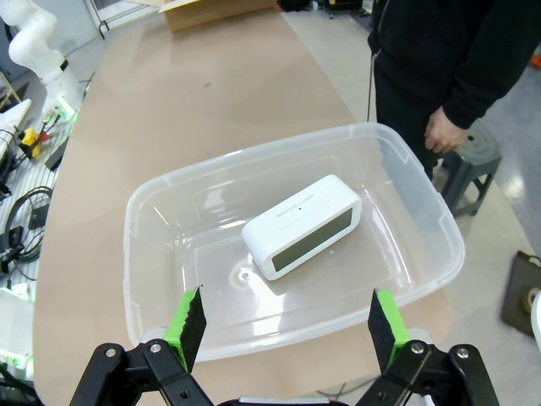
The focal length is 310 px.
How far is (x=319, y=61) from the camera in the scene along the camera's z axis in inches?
82.26

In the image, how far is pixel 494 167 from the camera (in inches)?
40.61

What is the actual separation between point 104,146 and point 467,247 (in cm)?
146.3

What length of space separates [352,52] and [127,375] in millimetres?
2508

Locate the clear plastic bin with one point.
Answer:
[422,211]

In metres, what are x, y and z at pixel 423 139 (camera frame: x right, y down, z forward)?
(0.358, -0.167, 0.645)

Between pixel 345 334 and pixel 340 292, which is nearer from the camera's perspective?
pixel 345 334

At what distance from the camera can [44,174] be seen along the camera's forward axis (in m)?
0.78

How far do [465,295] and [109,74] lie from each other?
61.62 inches

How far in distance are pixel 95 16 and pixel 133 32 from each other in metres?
3.00

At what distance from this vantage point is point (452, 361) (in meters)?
0.08

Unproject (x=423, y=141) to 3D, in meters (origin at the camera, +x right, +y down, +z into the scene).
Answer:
(0.360, -0.162, 0.650)

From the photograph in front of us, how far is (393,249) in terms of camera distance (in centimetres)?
36.3

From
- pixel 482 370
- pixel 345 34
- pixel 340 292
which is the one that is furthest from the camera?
pixel 345 34

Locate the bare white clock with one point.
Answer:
(303, 226)

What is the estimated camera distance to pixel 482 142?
1026 millimetres

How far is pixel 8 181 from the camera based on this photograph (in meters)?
0.80

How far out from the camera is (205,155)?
1.627ft

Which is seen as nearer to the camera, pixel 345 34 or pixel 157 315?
pixel 157 315
